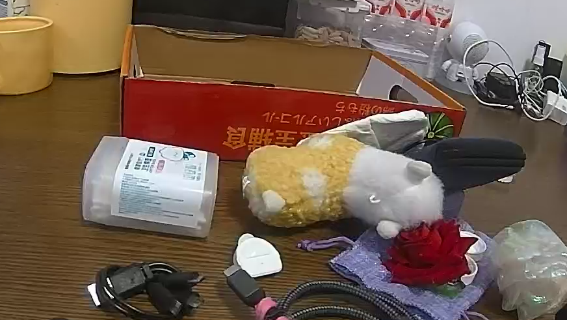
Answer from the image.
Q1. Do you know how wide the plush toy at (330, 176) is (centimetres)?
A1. about 5.8 centimetres

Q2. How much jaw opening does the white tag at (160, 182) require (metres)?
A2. about 0.055 metres

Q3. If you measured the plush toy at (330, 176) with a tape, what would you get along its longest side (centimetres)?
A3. about 12.9 centimetres

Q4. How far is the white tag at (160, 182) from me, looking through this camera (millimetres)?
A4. about 291 millimetres

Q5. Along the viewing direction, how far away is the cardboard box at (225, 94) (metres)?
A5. about 0.383 metres

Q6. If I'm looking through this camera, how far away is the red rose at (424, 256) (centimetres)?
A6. about 27.5 centimetres

